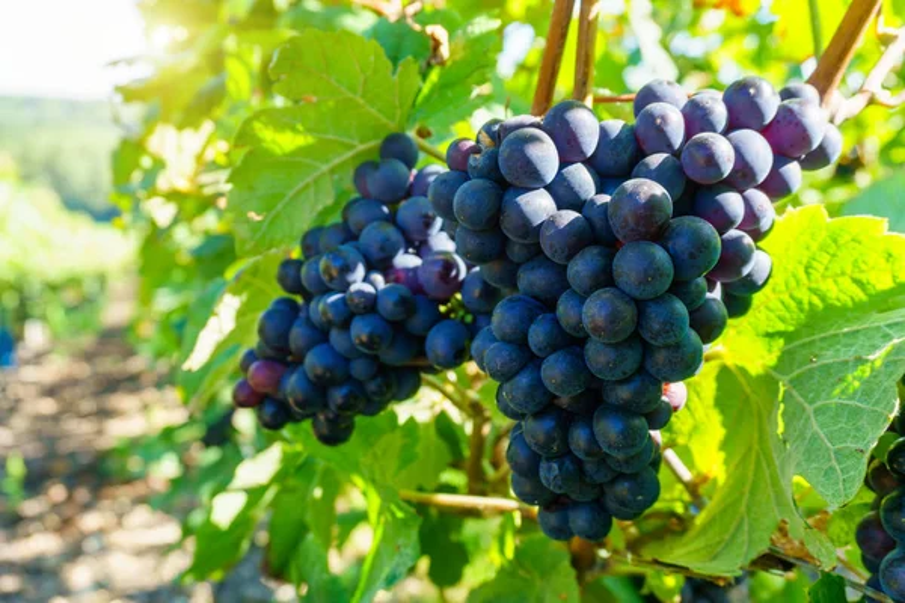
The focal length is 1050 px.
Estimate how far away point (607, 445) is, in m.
0.279
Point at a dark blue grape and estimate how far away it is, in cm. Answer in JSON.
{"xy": [691, 246], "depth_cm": 27.2}
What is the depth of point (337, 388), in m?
0.349
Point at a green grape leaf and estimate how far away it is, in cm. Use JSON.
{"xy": [314, 133], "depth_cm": 37.7}
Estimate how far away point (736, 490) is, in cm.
33.8
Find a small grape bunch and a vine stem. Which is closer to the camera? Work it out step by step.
Small grape bunch: at (364, 306), depth ≈ 34.0 cm
Vine stem: at (468, 502), depth ≈ 41.0 cm
Compare the depths: 34.0 < 41.0
Closer to the camera: small grape bunch
